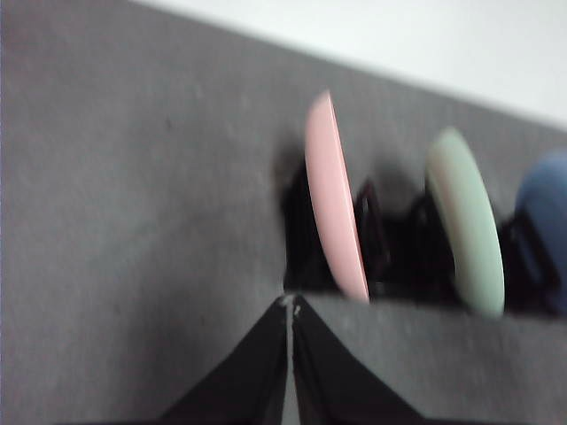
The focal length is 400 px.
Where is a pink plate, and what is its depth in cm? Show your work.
Location: (330, 189)
Endpoints: (311, 203), (350, 195)
Size in the image = √((350 - 311)² + (203 - 195)²) = 40 px
Physical size ≈ 3.1 cm
Depth = focal length · physical size / size in the image = 400 · 3.1 / 40 = 31.0 cm
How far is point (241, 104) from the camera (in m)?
0.558
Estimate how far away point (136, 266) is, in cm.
37.3
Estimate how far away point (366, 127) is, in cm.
62.6
